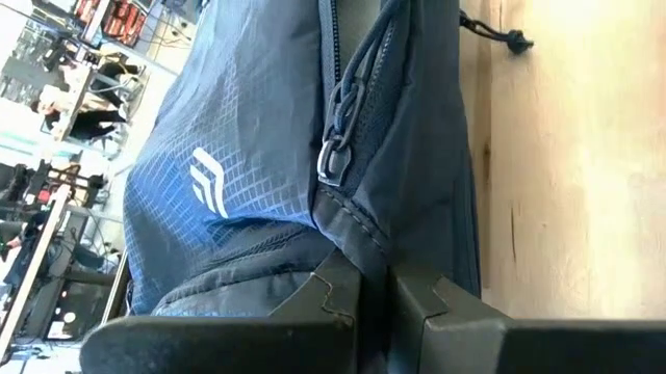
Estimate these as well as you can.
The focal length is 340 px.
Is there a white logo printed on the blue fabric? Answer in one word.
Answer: Yes
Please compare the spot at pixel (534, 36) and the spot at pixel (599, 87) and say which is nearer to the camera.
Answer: The spot at pixel (599, 87).
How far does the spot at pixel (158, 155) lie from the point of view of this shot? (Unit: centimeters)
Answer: 15 centimetres.
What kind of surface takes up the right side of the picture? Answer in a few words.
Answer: Light wooden surface
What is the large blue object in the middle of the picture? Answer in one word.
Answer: Backpack
